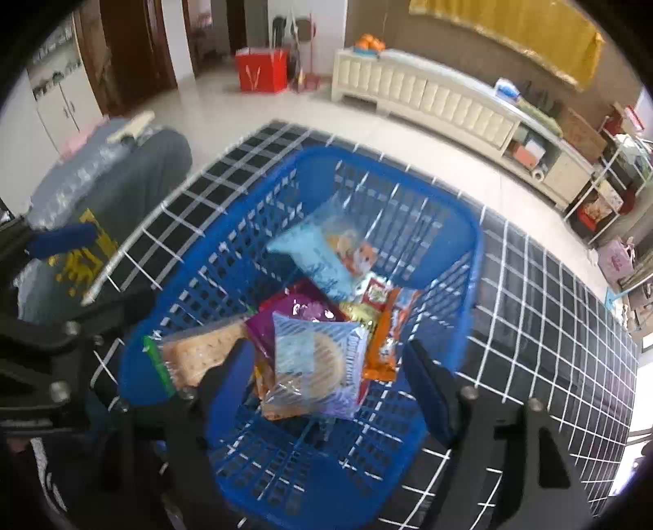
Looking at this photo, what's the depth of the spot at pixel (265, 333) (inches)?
8.0

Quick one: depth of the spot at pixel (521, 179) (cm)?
115.0

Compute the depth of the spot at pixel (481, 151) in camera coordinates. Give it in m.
1.154

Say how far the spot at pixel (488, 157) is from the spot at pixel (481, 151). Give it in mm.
56

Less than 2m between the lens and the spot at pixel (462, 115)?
yes

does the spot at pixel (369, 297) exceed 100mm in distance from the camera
yes

